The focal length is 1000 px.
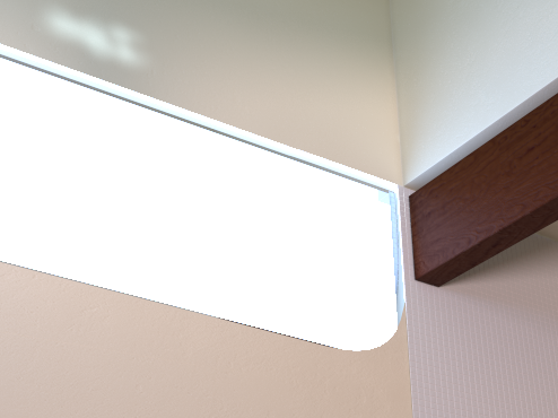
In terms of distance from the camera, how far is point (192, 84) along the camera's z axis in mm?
2771

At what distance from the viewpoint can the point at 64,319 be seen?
7.08 ft

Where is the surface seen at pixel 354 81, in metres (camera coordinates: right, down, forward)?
(0.23, -0.39, 3.17)

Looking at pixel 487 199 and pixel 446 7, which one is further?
pixel 446 7

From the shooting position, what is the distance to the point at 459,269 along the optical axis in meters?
2.77

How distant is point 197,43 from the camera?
9.42 feet

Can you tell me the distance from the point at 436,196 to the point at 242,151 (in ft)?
1.85

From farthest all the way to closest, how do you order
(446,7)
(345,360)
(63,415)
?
1. (446,7)
2. (345,360)
3. (63,415)

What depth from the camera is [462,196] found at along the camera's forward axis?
109 inches

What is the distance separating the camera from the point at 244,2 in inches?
121

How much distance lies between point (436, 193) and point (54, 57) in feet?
3.66

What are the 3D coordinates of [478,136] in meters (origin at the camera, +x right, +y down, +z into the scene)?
(0.54, -0.20, 2.81)

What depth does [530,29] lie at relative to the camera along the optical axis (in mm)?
2773

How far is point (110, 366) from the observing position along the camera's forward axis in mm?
2157

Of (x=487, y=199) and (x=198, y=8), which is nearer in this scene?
(x=487, y=199)

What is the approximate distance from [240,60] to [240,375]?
39.7 inches

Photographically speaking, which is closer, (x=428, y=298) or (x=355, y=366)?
(x=355, y=366)

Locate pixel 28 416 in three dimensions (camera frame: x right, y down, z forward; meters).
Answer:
(-0.51, 0.42, 1.99)

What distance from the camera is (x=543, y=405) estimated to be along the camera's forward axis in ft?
9.37

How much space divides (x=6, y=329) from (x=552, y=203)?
133 centimetres

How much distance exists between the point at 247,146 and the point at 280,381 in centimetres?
72

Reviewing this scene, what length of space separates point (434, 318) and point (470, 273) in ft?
0.82

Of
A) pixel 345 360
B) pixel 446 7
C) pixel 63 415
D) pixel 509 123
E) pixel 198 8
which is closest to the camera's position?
pixel 63 415
